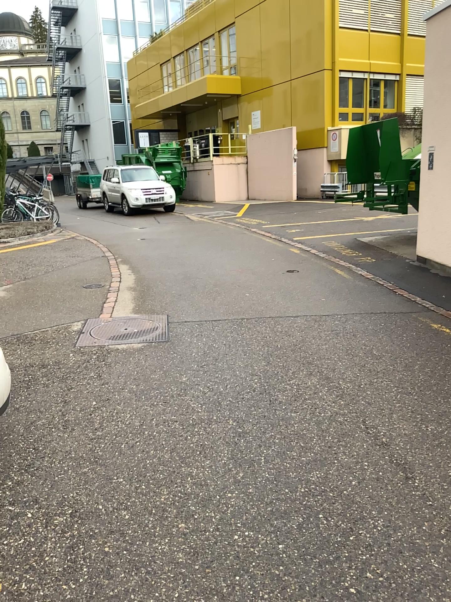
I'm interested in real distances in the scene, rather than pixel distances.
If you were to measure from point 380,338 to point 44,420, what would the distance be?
2.93 meters

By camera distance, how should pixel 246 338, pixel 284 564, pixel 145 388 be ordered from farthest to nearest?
pixel 246 338 > pixel 145 388 > pixel 284 564

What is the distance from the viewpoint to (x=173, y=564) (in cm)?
202

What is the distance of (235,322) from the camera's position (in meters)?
4.90

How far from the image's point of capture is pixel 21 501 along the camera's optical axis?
7.91 feet

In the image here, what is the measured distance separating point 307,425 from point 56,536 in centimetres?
154

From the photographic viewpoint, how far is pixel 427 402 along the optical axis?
131 inches

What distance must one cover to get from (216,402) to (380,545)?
1.50m

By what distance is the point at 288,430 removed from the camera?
3.01 meters

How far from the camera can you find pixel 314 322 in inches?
192

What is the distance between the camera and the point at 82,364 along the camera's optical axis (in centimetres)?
403

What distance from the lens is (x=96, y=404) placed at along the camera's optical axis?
132 inches

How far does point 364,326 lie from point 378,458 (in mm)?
2233

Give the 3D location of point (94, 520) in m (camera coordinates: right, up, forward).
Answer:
(-0.59, -1.03, 2.28)

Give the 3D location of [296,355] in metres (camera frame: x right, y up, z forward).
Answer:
(0.59, -0.50, 4.14)

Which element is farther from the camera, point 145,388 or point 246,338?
point 246,338

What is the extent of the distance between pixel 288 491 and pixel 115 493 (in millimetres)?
854

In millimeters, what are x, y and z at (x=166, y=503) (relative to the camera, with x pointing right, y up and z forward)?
(-275, -994, 2379)

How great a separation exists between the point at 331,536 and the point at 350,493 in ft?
1.04

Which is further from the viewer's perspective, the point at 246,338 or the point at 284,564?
the point at 246,338

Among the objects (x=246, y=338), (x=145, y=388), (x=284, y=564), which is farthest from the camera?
(x=246, y=338)

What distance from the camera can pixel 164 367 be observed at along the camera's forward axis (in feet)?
13.0
